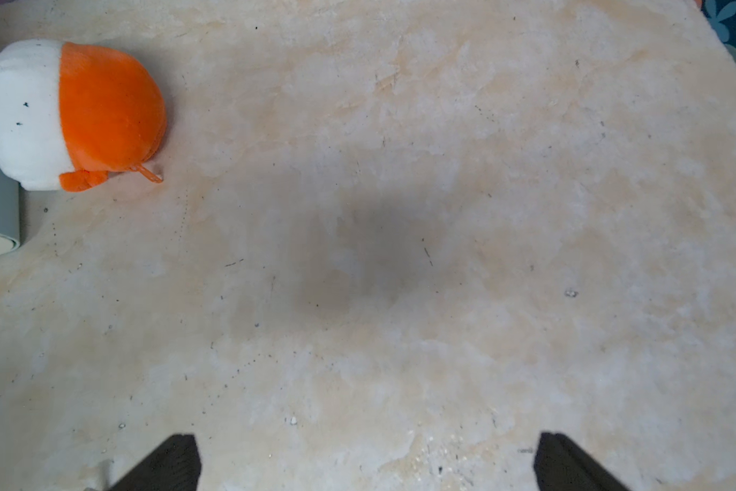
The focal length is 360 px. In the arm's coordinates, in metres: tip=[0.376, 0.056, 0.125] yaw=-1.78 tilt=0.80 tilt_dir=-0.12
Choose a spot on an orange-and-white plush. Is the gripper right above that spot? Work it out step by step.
Orange-and-white plush: at (74, 117)
Where the gripper would land: (369, 419)
Gap right in the picture: about -0.165 m
Gap up in the picture: about 0.152 m
Picture right, in the arm's axes = (cos(yaw), sin(yaw)) = (cos(-1.78), sin(-1.78)) = (-0.208, -0.978)
Picture up, in the arm's axes = (-sin(yaw), cos(yaw)) = (0.978, -0.208)
Move = gap right * picture right + gap up * picture up = -0.165 * (-0.208, -0.978) + 0.152 * (0.978, -0.208) = (0.183, 0.130) m
Goal = tip + move = (0.376, 0.056) + (0.183, 0.130) = (0.559, 0.186) m
Length of the move = sqrt(0.183^2 + 0.130^2) = 0.224 m
Lined up (within 0.02 m)? 0.224 >= 0.02, so no
